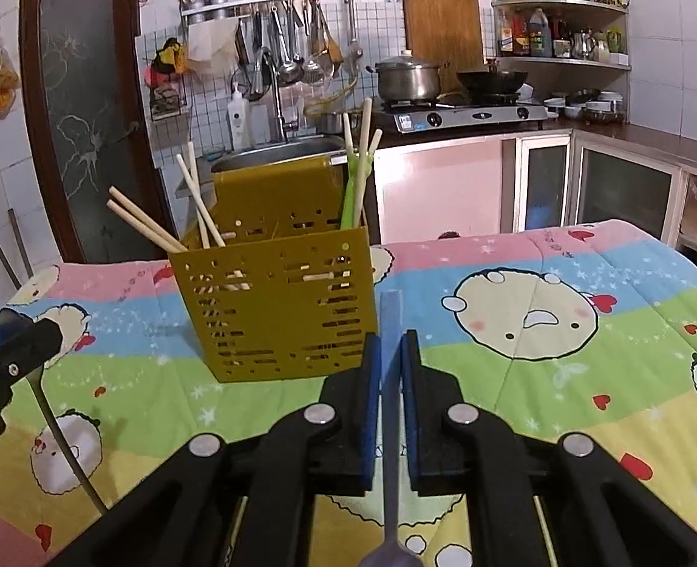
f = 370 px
<question>What is the depth value of pixel (421,123)?</question>
<answer>117.0 centimeters</answer>
<question>From the camera's point of view, is pixel (238,297) more than 60 centimeters away? Return a boolean.</question>
<answer>false</answer>
<question>Camera-to-pixel (142,182) range?</question>
<answer>145.3 centimeters</answer>
<question>Less than 30 centimeters from the camera: is that where pixel (368,539) is? Return a boolean.</question>
<answer>true</answer>
<question>Checking: how far is pixel (506,228) from my camera right now?</question>
<answer>146.2 centimeters</answer>
<question>distance camera pixel (365,14)</question>
<answer>135.7 centimeters</answer>
<question>Guess how far pixel (643,64) is from the lens.</question>
<answer>119.3 centimeters</answer>
